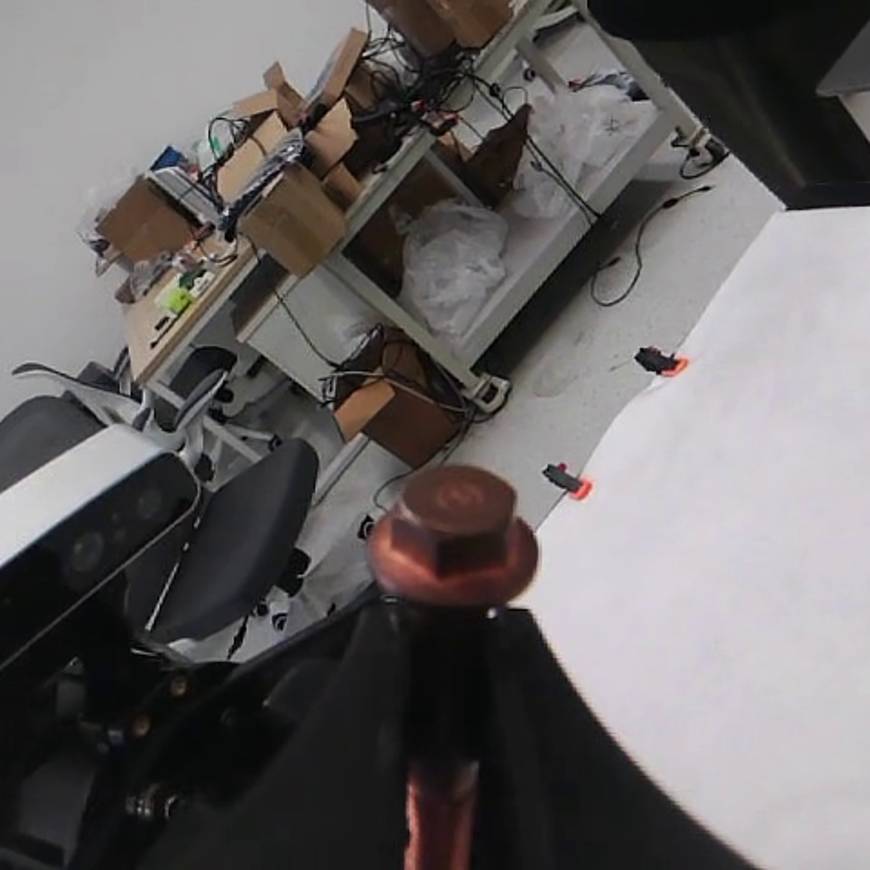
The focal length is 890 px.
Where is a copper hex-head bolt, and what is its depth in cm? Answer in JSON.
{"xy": [454, 544], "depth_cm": 9.2}
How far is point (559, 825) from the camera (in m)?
0.070
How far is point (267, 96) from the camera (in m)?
3.032
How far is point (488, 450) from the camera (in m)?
2.572
